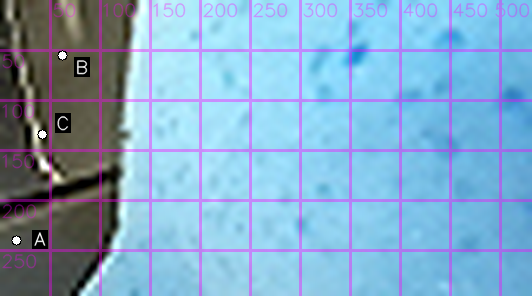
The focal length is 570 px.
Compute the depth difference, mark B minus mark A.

0.439 m

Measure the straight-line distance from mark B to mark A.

0.476 m

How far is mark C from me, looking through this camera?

0.643 m

